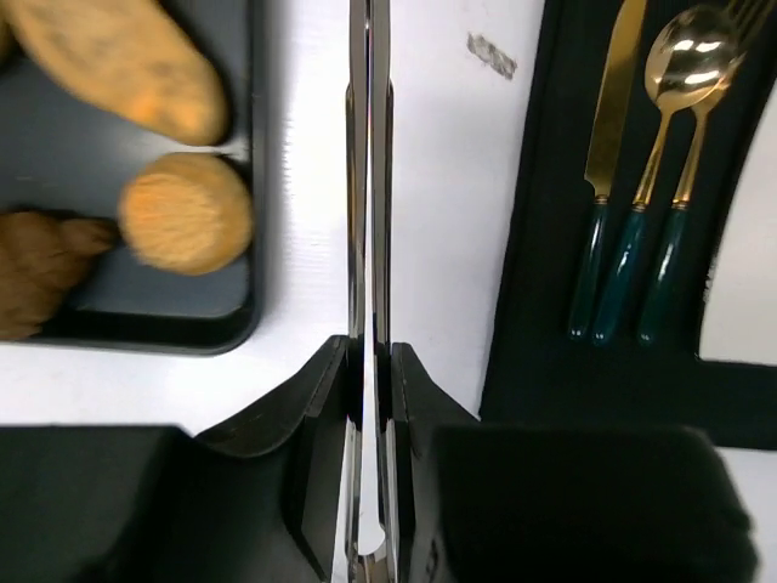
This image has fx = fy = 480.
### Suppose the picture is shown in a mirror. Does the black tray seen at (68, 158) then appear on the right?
yes

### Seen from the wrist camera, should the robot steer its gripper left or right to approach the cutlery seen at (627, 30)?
right

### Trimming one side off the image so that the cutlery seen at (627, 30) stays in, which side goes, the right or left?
left

